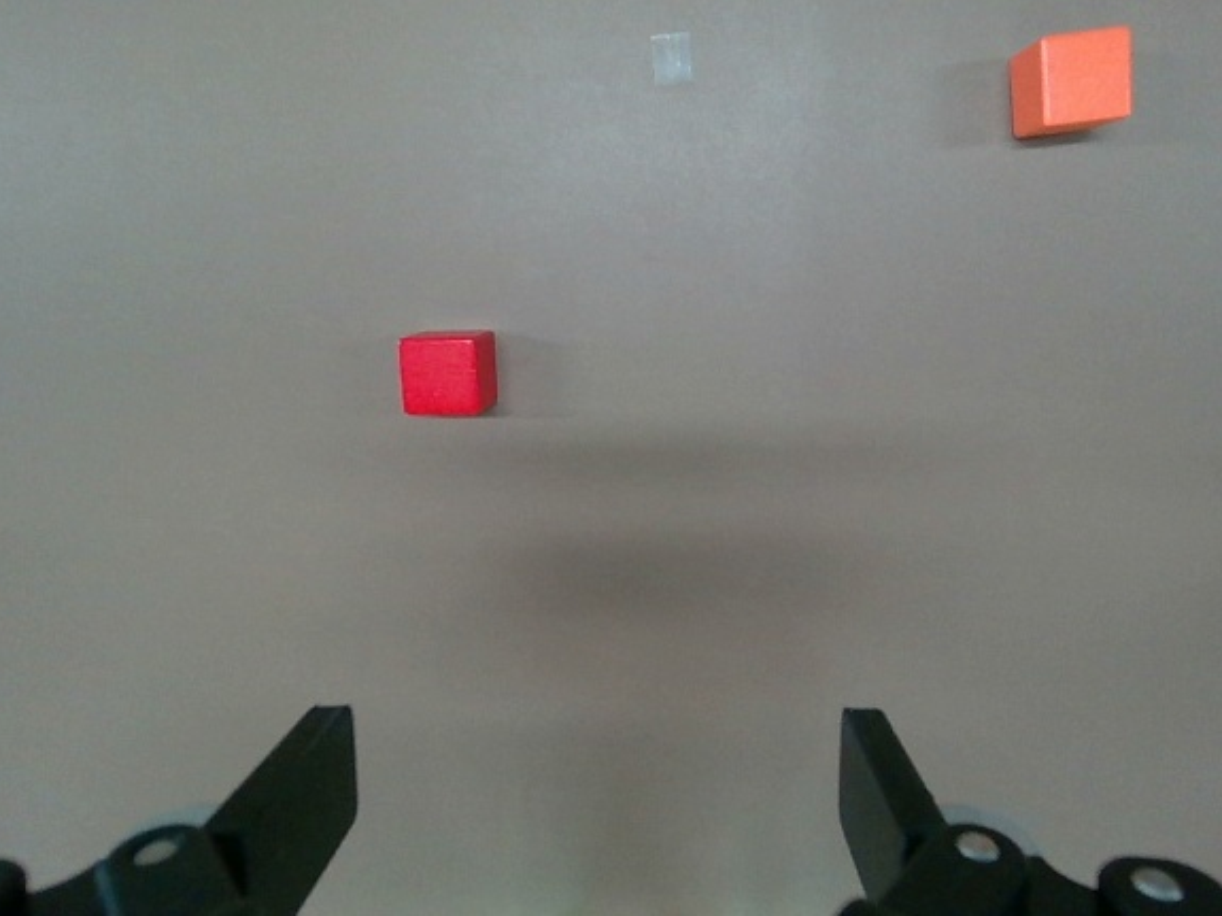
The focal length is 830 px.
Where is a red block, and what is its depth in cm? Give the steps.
Position in the image: (445, 364)
Endpoints: (400, 374), (496, 374)
Span in pixels = 496 − 400 = 96 px
Real span ≈ 6.0 cm
Distance from the camera = focal length × real span ÷ span in pixels = 830 × 6.0 ÷ 96 = 51.9 cm
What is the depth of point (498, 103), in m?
0.523
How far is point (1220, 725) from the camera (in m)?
0.574
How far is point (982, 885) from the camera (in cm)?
9.7
